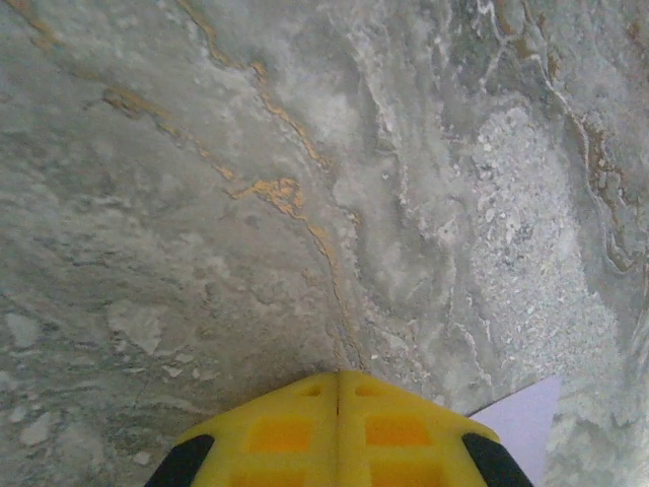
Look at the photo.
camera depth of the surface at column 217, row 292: 7.4 cm
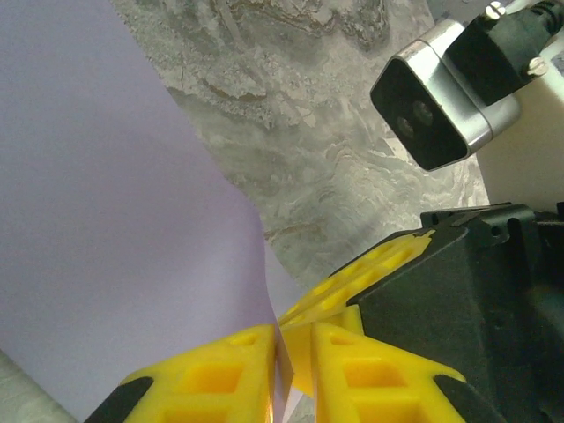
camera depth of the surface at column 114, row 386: 11.2 cm
